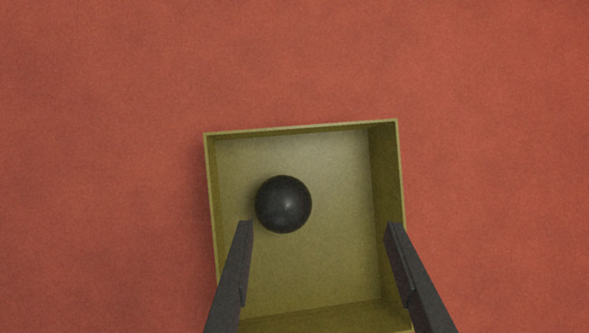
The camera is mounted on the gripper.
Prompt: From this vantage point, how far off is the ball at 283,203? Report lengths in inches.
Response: About 11.3 in.

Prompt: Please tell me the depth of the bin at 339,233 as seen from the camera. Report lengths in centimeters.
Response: 35.3 cm or so.

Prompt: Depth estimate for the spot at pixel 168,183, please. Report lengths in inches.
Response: Estimated at 13.1 in.

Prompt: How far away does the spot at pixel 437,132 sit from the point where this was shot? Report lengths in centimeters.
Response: Roughly 37.1 cm.

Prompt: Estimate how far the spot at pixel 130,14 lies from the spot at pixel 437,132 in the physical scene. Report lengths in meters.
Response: Just about 0.346 m.

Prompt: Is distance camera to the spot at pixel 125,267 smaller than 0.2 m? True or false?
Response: false

